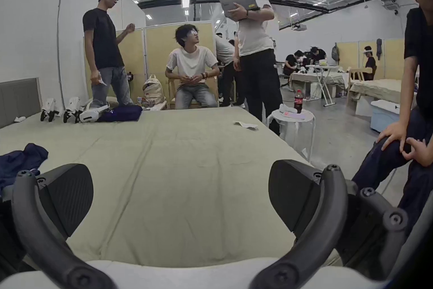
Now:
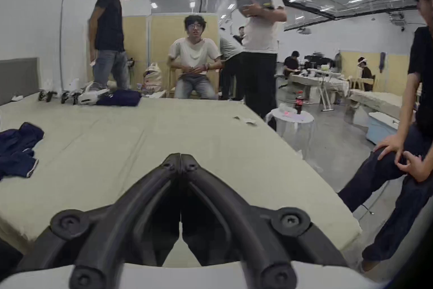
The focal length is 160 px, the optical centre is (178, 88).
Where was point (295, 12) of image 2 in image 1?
[289, 10]
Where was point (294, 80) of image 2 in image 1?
[294, 78]
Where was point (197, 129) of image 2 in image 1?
[197, 139]
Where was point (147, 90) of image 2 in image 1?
[148, 103]
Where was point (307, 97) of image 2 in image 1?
[308, 94]
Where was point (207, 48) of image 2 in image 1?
[203, 55]
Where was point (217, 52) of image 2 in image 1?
[214, 59]
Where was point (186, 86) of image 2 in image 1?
[185, 96]
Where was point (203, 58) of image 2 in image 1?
[201, 66]
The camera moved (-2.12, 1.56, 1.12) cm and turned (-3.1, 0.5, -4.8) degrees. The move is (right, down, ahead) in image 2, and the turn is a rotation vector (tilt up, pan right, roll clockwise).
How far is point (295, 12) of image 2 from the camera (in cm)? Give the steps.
In image 1: (289, 10)
Lens distortion: too large to triangulate
Depth by eye: about 627.2 cm
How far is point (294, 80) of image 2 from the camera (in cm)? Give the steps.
In image 1: (294, 78)
Lens distortion: too large to triangulate
Depth by eye: about 345.5 cm
